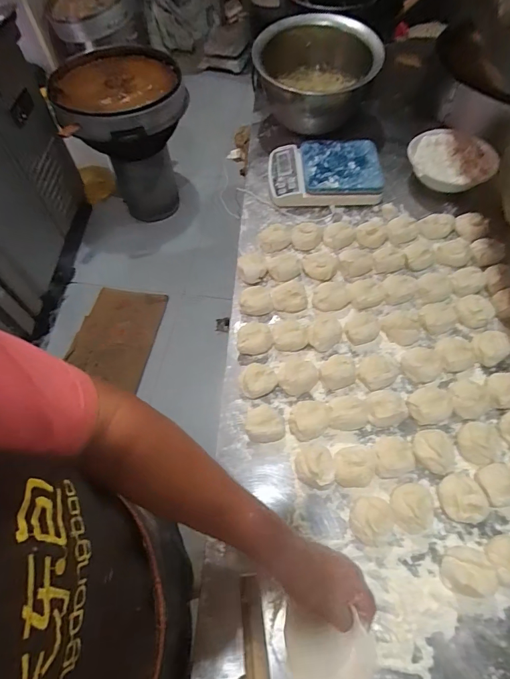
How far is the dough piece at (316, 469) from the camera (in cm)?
48.8
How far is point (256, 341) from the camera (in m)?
0.571
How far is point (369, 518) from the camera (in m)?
0.451
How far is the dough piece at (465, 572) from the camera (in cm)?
42.4
